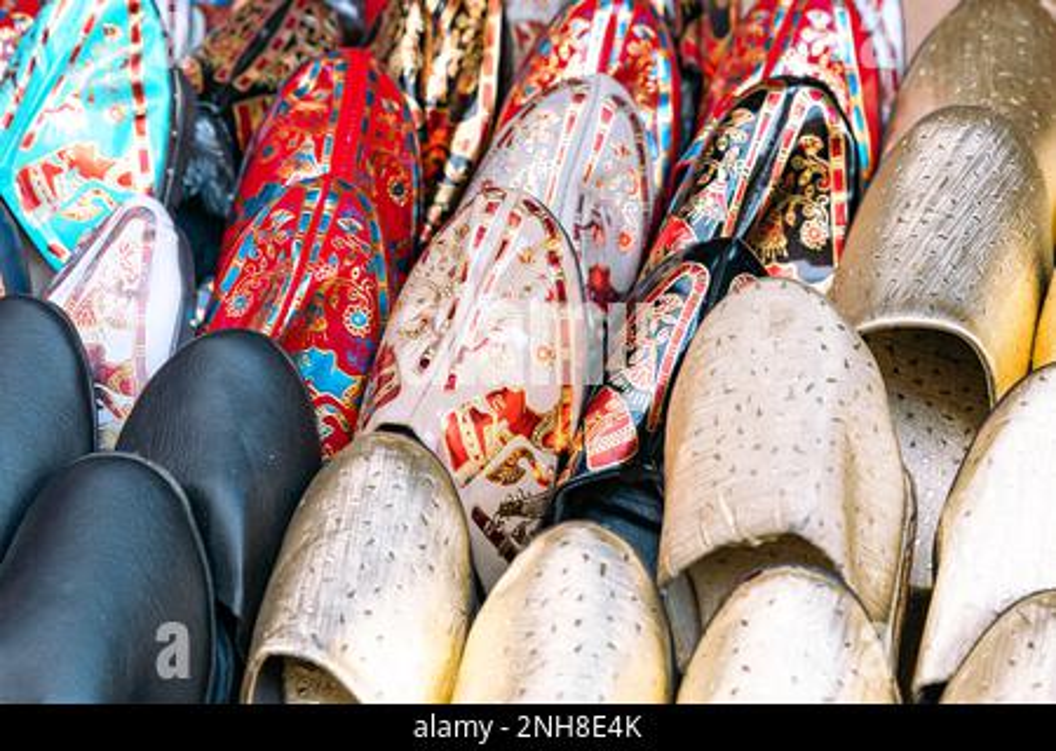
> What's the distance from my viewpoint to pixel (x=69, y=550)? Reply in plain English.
1.43 metres, roughly.
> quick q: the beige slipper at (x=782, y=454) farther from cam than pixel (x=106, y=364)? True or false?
False
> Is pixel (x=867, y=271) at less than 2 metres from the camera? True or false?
True
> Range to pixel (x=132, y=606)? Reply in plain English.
The depth is 1.43 metres.
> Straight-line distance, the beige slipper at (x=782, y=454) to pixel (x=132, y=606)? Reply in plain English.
It's about 0.27 metres.
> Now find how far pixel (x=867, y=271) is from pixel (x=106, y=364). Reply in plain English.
About 0.36 metres.
